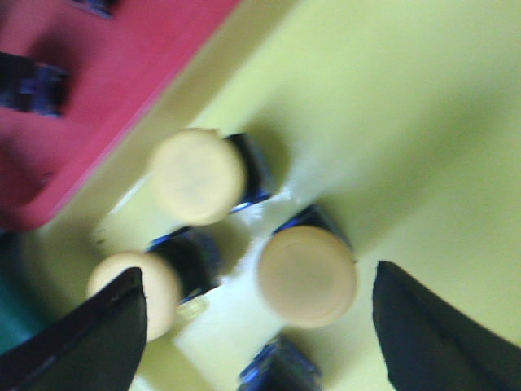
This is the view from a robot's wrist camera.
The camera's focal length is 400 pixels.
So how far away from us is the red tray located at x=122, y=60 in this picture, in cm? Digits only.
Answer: 23.6
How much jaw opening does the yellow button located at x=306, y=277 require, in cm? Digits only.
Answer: 4.0
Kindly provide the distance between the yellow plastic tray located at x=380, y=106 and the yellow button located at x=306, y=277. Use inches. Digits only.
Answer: 4.1
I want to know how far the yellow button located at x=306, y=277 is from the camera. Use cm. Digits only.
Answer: 15.8
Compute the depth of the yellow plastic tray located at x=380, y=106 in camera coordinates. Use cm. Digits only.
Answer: 21.2
